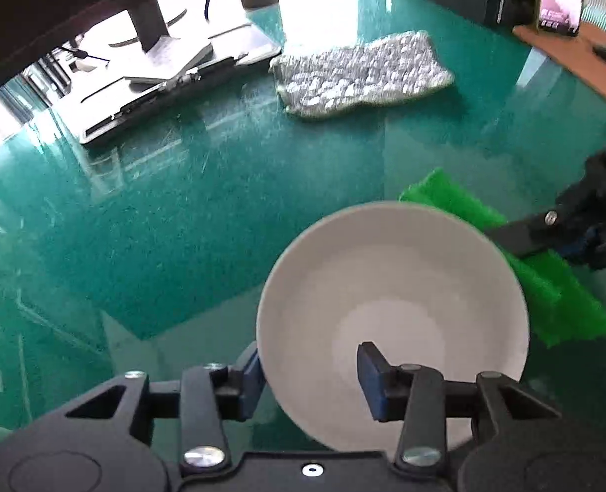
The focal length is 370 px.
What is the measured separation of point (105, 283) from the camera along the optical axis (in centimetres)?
22.8

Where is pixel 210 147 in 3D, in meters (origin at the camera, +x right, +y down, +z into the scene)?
(-0.074, -0.079, 0.284)

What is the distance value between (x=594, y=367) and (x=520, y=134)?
19.2 cm

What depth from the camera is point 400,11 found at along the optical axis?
0.40 meters

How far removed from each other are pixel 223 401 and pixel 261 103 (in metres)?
0.27

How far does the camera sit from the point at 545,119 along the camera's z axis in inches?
10.61

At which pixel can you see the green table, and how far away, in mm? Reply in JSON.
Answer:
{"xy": [189, 217], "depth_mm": 248}

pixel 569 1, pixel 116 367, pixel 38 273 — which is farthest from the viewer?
pixel 569 1

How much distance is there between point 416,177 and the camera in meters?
0.24

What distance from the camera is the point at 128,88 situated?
342 mm

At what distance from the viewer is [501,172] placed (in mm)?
240

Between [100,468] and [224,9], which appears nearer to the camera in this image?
[100,468]

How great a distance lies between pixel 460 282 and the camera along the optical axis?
0.433 feet

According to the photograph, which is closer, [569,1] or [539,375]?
[539,375]

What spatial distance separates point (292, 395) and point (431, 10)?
19.46 inches

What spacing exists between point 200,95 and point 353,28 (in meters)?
0.19

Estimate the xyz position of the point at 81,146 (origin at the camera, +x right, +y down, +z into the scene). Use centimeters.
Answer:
(-22.5, -10.3, 31.8)

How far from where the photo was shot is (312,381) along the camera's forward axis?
4.72 inches
